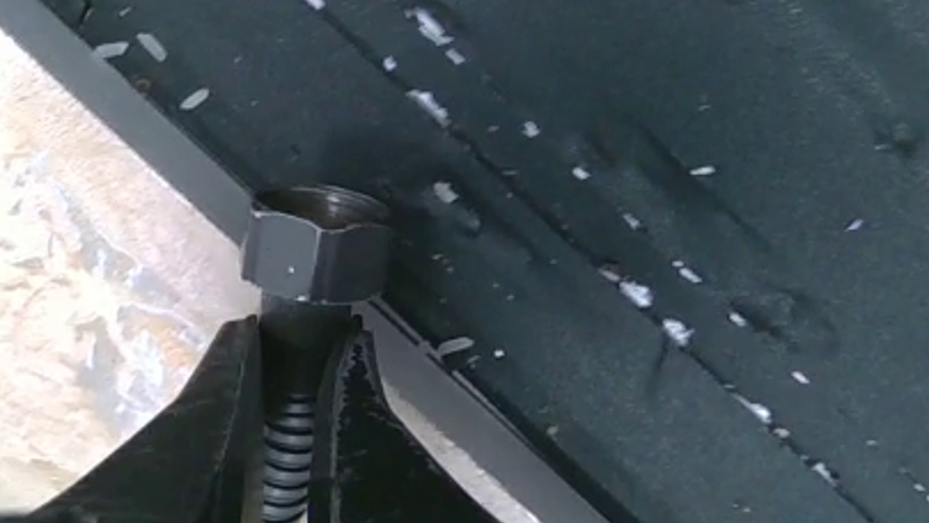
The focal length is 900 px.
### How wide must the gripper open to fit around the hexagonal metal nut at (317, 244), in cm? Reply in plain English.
The width of the hexagonal metal nut at (317, 244) is 2.1 cm.

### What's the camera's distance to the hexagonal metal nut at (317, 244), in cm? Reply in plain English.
Measured from the camera, the hexagonal metal nut at (317, 244) is 12.4 cm away.

